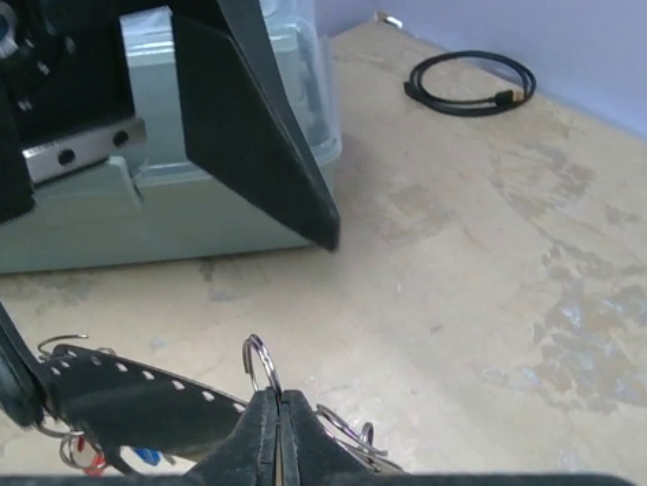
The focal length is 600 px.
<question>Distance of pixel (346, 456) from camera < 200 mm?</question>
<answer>yes</answer>
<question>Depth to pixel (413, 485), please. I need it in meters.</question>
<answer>Looks like 0.03 m.</answer>
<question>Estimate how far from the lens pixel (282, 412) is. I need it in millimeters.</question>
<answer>Maybe 117 mm.</answer>
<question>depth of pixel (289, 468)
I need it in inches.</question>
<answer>It's about 4 in away.</answer>
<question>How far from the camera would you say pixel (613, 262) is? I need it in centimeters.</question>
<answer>Its depth is about 53 cm.</answer>
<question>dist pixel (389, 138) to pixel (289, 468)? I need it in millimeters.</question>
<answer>The distance is about 617 mm.</answer>
